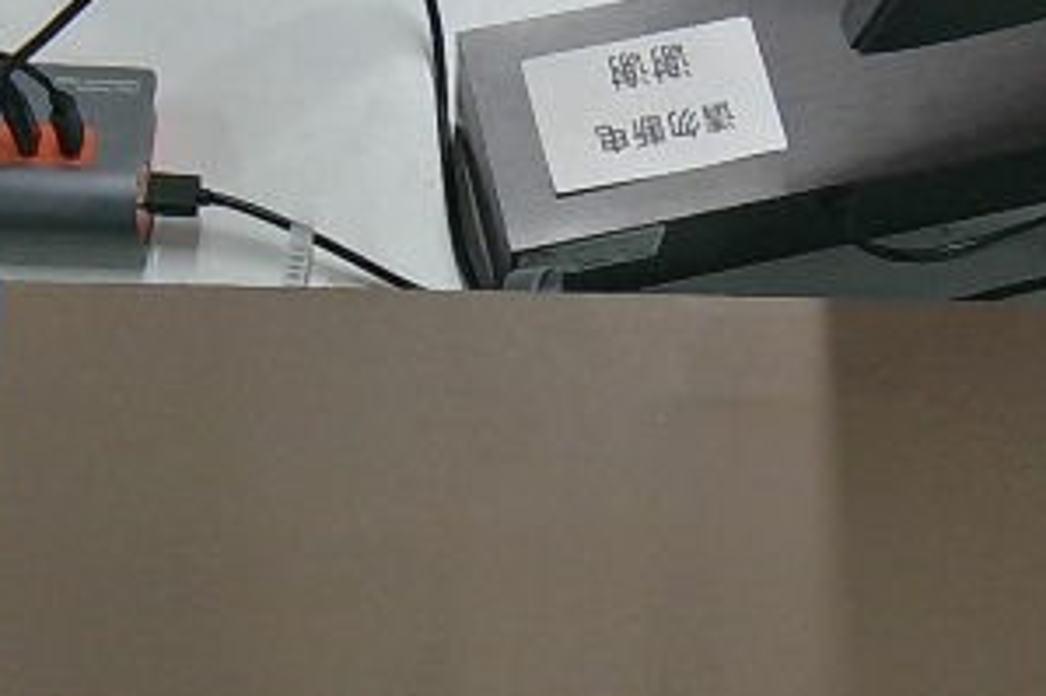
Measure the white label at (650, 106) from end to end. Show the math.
Physical size ≈ 7.8 cm
Opposite edges: (542, 128), (768, 83)
Size in pixels = √((768 − 542)² + (128 − 83)²) = 230 px
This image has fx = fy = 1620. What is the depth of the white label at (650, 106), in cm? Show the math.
Distance from the camera = focal length × physical size ÷ size in pixels = 1620 × 7.8 ÷ 230 = 54.9 cm
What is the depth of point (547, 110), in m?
0.53
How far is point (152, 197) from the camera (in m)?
0.57
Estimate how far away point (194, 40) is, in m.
0.61
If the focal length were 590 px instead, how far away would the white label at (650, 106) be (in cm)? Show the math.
Distance from the camera = focal length × physical size ÷ size in pixels = 590 × 7.8 ÷ 230 = 20.0 cm
